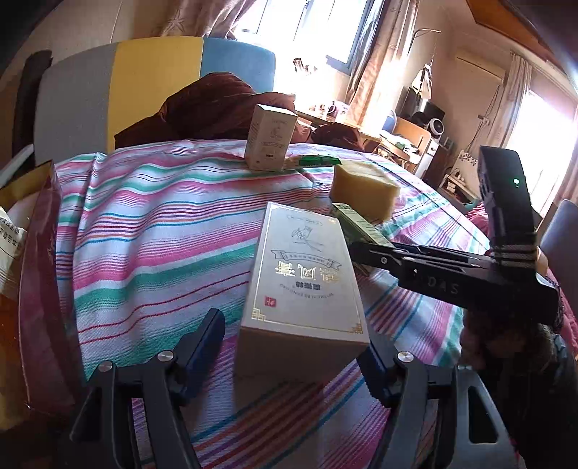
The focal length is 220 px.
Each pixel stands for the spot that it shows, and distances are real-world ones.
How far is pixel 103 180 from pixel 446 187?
116.62 inches

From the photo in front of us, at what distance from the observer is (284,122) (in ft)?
0.887

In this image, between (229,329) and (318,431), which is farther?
(229,329)

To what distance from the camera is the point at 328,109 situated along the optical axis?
1196mm

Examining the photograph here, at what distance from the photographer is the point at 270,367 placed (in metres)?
0.095

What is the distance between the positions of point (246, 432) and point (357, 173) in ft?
0.922

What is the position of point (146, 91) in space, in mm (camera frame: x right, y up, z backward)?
(-527, 614, -553)

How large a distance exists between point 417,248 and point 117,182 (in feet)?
1.101

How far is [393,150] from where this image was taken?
1.516m

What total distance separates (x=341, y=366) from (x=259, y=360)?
0.038 m

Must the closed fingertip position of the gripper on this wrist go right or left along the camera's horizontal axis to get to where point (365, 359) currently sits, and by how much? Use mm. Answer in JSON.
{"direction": "right", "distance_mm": 36}

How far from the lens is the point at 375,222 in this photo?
0.282 metres

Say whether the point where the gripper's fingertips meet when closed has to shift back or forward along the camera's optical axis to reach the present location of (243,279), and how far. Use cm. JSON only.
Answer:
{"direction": "forward", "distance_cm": 2.3}

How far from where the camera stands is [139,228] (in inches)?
6.30

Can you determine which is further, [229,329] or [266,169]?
[266,169]

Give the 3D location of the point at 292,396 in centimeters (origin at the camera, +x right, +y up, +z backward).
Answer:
(0.4, -7.6, -10.0)

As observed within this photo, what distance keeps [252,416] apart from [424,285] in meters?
0.115

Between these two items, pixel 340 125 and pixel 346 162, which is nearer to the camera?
pixel 346 162

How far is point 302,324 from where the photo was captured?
0.080 meters

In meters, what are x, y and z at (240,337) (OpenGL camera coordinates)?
(-0.016, -0.032, -0.078)

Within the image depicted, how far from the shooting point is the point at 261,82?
0.807 metres

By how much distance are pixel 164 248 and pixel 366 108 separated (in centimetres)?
180.8

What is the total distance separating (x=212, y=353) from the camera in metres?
0.093

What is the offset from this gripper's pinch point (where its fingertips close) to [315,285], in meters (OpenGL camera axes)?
(0.014, 0.020, 0.035)

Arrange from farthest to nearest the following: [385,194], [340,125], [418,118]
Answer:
[418,118] > [340,125] > [385,194]

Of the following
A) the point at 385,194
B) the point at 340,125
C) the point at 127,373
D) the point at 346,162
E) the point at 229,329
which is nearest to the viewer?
the point at 127,373

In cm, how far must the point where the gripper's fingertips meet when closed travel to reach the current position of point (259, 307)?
5.1
